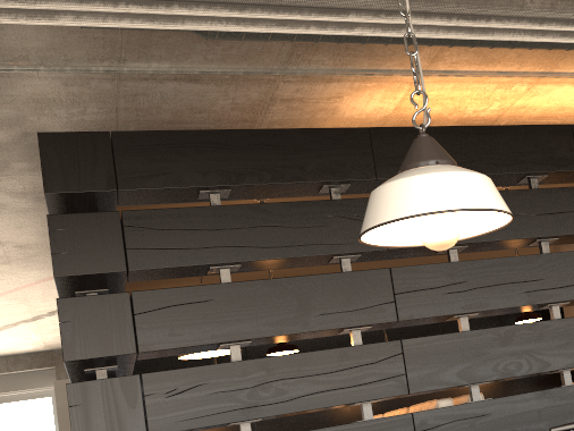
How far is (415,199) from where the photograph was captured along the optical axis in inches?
83.3

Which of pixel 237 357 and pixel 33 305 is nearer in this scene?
pixel 237 357

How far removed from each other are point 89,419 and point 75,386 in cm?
16

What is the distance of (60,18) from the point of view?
3854 mm

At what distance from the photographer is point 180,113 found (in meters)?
5.99

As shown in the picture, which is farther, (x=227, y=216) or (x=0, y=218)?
(x=0, y=218)

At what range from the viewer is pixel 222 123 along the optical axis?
6.19 m

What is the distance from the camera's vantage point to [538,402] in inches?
199

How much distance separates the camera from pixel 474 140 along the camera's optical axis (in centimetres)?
539

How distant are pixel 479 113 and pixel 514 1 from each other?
2.54 meters

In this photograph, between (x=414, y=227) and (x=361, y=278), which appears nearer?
(x=414, y=227)

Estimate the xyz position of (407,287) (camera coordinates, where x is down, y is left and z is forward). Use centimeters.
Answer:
(37, -60, 512)

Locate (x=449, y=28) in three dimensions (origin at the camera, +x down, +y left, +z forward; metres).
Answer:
(-0.80, -0.66, 4.10)

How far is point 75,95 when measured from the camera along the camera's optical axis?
562cm

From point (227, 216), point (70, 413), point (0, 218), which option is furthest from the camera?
point (0, 218)

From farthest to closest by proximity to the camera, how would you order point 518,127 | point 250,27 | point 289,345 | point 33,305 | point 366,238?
point 33,305, point 289,345, point 518,127, point 250,27, point 366,238

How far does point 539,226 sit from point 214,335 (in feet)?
5.98

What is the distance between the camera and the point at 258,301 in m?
4.98

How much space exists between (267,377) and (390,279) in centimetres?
79

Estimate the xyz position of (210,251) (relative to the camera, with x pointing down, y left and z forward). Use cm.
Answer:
(18, 34, 502)

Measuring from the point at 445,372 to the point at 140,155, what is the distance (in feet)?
5.92

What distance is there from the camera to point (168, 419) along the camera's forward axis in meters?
4.79

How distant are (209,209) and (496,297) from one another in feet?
4.97
